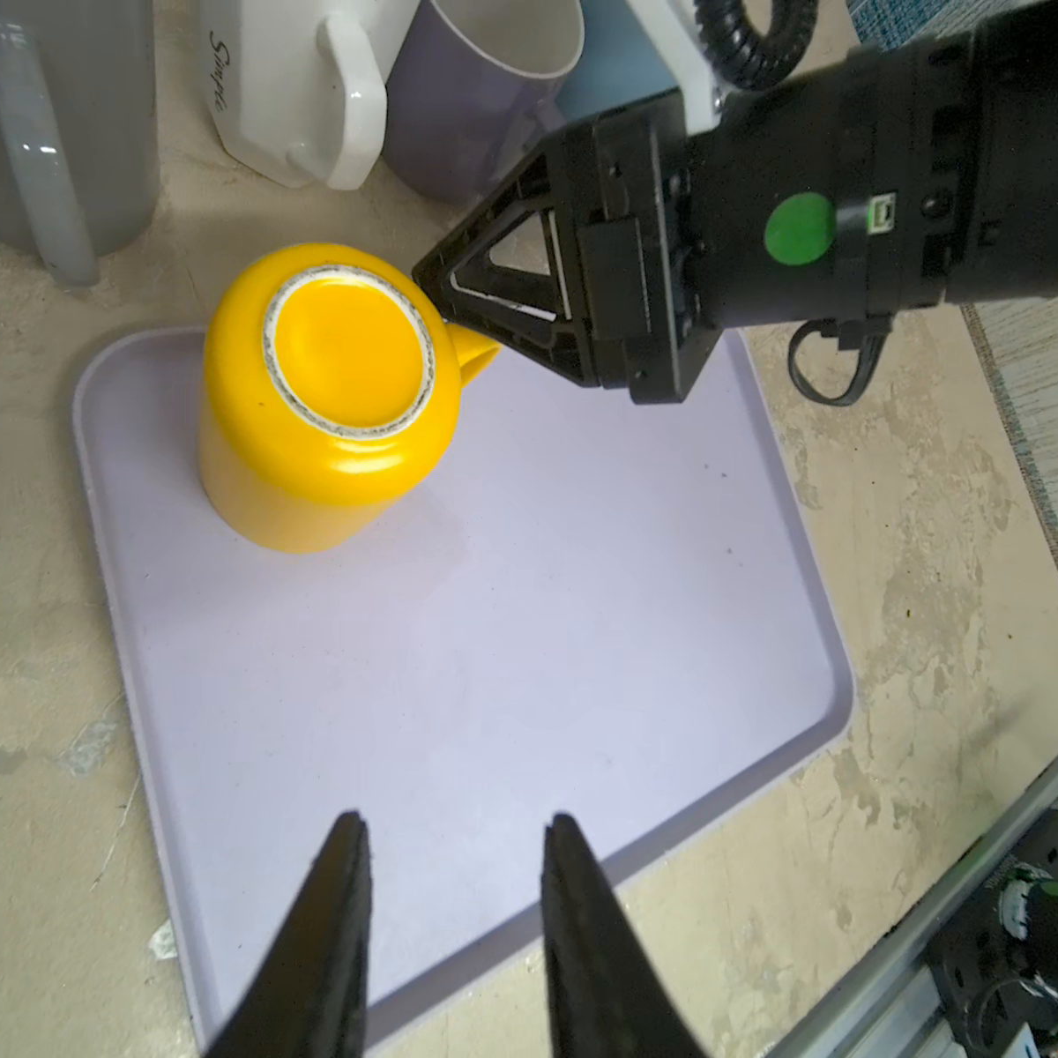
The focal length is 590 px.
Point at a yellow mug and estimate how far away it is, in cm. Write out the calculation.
Position in the image: (343, 368)
Edge pixels: (205, 343), (437, 463)
Apparent size = sqrt((437 - 205)^2 + (463 - 343)^2) = 261 px
True size: about 7.2 cm
Depth = focal length * true size / apparent size = 590 * 7.2 / 261 = 16.3 cm
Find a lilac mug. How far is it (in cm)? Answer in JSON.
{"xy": [449, 112], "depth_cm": 27.2}
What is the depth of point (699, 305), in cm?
16.5
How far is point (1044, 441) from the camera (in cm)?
57.7
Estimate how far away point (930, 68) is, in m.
0.127
